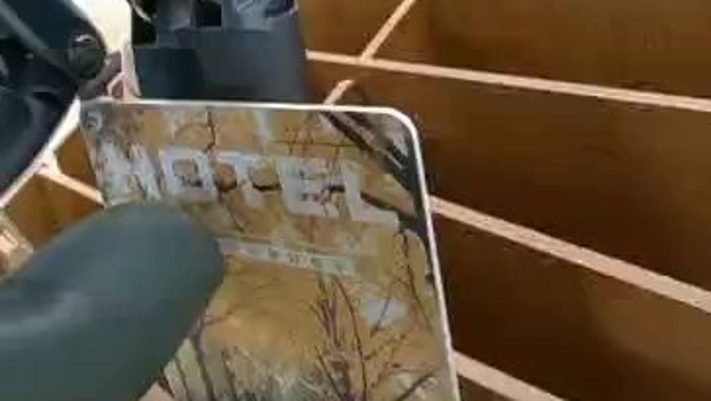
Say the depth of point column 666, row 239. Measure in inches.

Roughly 5.7 in.

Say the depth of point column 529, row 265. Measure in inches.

Roughly 4.9 in.

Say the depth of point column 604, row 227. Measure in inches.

Roughly 6.0 in.

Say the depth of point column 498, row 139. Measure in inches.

Roughly 6.2 in.

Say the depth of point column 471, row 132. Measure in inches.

Roughly 6.4 in.

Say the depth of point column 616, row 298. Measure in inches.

Roughly 4.5 in.

